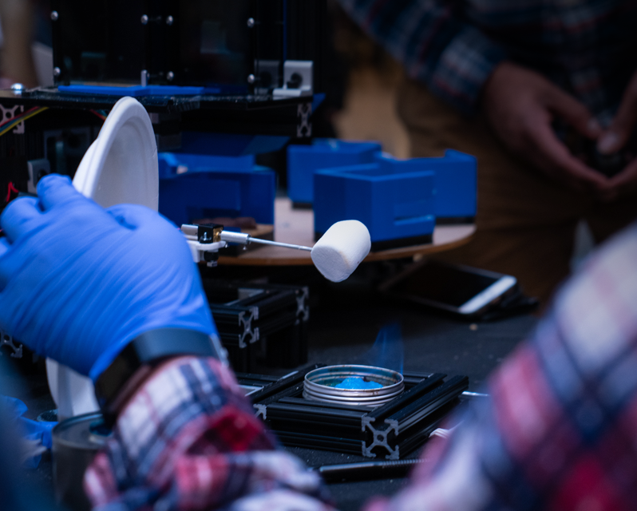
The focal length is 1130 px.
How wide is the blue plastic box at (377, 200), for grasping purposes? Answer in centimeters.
9.3 cm
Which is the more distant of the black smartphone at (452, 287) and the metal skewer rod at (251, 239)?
the black smartphone
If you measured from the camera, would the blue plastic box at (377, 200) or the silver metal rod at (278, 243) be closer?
the silver metal rod
